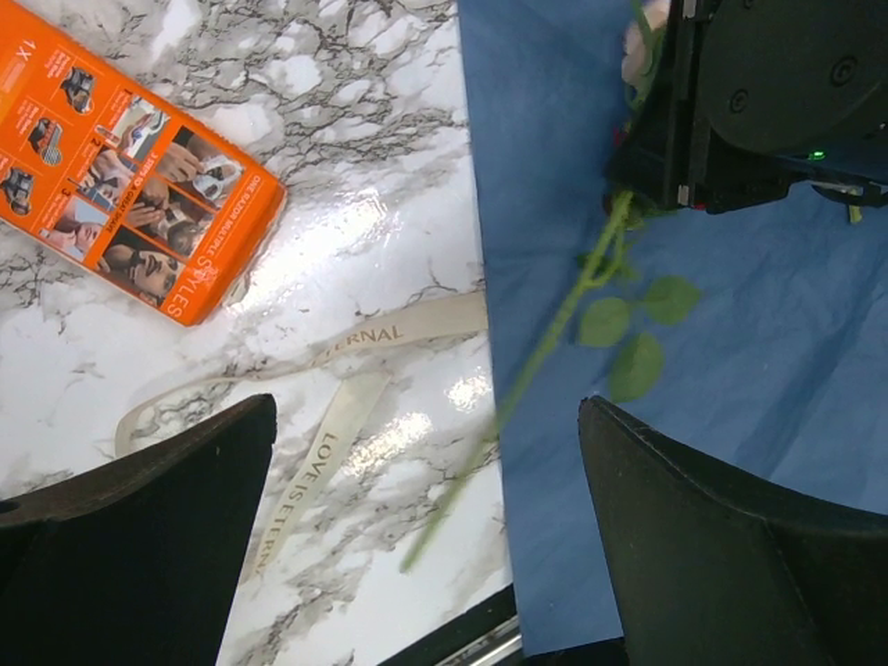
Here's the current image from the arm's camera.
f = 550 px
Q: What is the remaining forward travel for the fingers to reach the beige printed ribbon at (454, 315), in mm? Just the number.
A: 153
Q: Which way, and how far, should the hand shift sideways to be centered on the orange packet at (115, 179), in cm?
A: left by 17.3
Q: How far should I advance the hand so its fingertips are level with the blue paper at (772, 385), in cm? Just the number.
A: 14.0
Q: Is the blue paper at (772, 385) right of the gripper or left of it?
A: right
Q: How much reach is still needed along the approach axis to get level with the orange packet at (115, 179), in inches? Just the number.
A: 6.8
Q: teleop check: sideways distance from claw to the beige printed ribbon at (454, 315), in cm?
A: right by 1.1
